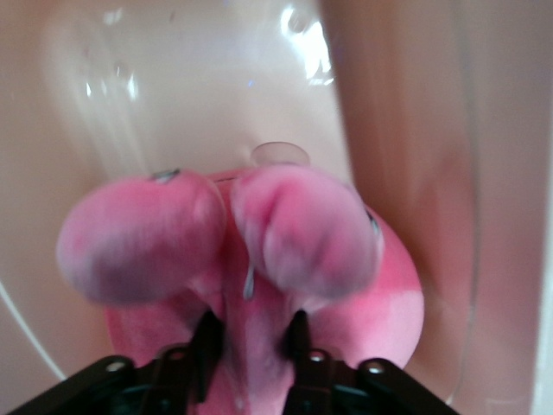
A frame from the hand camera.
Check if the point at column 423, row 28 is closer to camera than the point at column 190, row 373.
Nope.
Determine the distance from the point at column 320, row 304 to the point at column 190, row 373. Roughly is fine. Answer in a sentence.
The 3D distance between the point at column 320, row 304 and the point at column 190, row 373 comes to 0.07 m.
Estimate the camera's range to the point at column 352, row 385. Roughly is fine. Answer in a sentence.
Seen from the camera, the point at column 352, row 385 lies at a depth of 0.11 m.
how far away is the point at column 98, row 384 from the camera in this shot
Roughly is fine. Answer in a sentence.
From where the picture was taken, the point at column 98, row 384 is about 0.10 m away.
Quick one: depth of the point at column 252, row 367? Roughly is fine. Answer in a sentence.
The estimated depth of the point at column 252, row 367 from the camera is 0.14 m.
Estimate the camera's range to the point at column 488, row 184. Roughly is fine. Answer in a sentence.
The camera sees the point at column 488, row 184 at a depth of 0.21 m.
